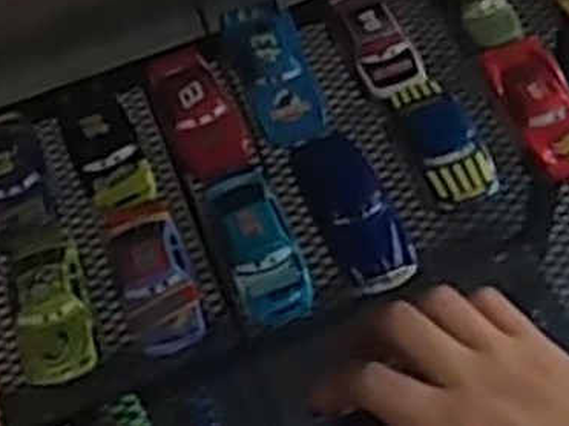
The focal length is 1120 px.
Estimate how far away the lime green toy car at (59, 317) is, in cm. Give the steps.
Edge pixels: (38, 241), (65, 382)
Actual size: about 6.6 cm
Apparent size = sqrt((65 - 38)^2 + (382 - 241)^2) = 144 px
Distance = focal length * actual size / apparent size = 1120 * 6.6 / 144 = 51.3 cm
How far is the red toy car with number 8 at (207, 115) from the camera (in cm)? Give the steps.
Edge pixels: (172, 53), (226, 175)
Actual size: about 6.8 cm
Apparent size = sqrt((226 - 172)^2 + (175 - 53)^2) = 133 px
Distance = focal length * actual size / apparent size = 1120 * 6.8 / 133 = 57.3 cm
